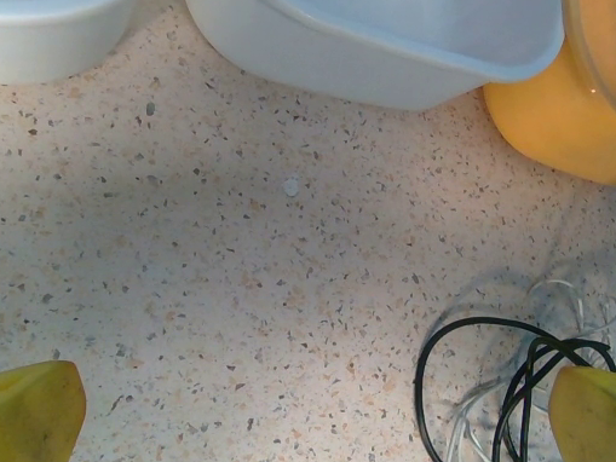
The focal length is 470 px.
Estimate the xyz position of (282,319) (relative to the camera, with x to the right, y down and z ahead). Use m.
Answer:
(-0.010, 0.035, 0.188)

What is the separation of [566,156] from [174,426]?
22.0 cm

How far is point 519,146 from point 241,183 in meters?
0.152

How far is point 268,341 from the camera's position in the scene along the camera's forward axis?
7.23 inches

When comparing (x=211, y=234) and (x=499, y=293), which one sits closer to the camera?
(x=211, y=234)

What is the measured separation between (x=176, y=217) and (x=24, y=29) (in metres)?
0.079

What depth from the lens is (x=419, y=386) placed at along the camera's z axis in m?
0.206

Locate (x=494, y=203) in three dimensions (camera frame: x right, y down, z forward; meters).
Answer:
(0.099, -0.015, 0.250)

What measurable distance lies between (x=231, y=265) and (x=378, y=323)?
2.75 inches

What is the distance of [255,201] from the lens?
0.628 feet

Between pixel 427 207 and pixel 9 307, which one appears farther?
pixel 427 207

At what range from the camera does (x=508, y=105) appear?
234mm

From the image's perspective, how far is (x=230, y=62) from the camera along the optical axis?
19.8cm

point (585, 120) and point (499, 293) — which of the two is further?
point (499, 293)

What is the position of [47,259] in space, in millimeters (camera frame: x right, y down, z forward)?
(-86, 9, 156)

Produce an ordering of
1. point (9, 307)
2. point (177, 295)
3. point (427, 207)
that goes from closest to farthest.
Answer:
point (9, 307) → point (177, 295) → point (427, 207)

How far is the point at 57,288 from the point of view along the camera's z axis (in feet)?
0.510

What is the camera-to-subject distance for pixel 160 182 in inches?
6.93

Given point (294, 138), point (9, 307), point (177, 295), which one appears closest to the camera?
point (9, 307)

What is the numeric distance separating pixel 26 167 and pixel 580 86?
0.713 feet

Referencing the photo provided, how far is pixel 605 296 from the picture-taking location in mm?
276

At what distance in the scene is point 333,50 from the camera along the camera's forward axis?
0.160m

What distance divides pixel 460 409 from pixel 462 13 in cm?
19.7
